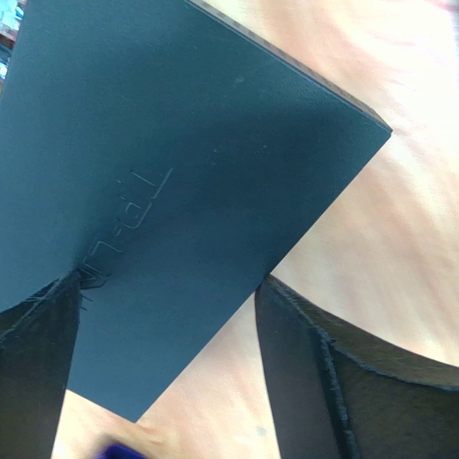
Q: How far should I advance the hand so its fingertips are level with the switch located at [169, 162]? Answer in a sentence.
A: Depth-wise, along the approach, the switch located at [169, 162] lies in front of the fingers by 2.1 centimeters.
